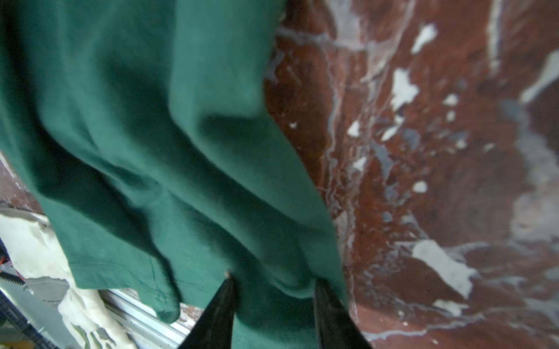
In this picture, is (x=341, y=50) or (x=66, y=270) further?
(x=66, y=270)

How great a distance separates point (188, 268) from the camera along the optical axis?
115 millimetres

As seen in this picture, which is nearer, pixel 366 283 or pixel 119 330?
pixel 366 283

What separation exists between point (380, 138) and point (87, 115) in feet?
0.326

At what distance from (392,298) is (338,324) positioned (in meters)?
0.036

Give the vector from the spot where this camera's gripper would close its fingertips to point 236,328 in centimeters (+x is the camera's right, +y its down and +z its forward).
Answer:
(-1.9, 3.2, 1.9)

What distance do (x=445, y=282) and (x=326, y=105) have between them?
2.98 inches

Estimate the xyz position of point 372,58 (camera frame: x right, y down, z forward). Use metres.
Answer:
(0.027, -0.030, 0.054)

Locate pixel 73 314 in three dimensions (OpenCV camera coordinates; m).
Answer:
(-0.225, 0.148, 0.222)

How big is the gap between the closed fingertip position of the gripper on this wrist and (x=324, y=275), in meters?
0.027

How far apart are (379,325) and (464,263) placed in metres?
0.048

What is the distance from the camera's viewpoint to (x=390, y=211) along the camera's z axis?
0.228ft

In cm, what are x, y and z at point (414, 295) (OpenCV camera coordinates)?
(5.8, 4.6, 8.0)

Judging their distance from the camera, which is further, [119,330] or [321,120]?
[119,330]

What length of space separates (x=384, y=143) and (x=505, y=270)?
5.7 centimetres

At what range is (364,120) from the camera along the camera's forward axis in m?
0.061

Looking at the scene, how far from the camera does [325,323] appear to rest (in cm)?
7.5

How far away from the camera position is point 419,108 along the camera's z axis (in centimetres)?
5.5

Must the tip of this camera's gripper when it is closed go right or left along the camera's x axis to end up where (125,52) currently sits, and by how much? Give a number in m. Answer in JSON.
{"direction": "left", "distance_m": 0.042}

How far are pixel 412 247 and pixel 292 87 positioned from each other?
6.9 cm

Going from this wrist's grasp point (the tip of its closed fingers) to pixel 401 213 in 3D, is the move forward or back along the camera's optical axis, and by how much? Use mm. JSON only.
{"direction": "back", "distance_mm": 26}

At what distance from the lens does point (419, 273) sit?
0.247 feet

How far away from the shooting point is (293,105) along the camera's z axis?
0.066 m

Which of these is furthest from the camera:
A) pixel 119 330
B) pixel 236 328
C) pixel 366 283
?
pixel 119 330

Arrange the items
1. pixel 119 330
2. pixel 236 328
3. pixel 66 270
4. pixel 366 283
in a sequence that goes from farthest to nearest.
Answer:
pixel 119 330 > pixel 66 270 > pixel 236 328 > pixel 366 283

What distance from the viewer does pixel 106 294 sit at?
0.721 ft

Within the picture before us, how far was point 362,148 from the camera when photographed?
0.064 metres
